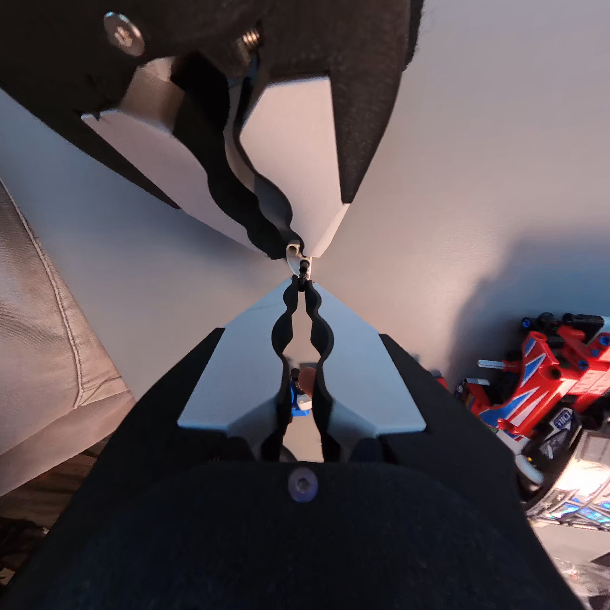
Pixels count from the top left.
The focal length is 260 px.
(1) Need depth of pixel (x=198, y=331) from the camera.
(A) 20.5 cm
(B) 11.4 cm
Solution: A
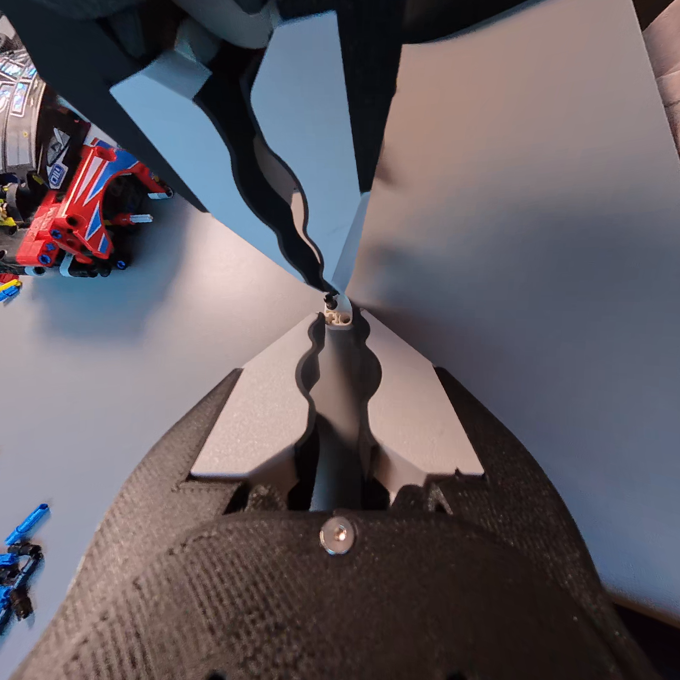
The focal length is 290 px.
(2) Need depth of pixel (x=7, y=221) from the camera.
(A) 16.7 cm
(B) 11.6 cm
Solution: A
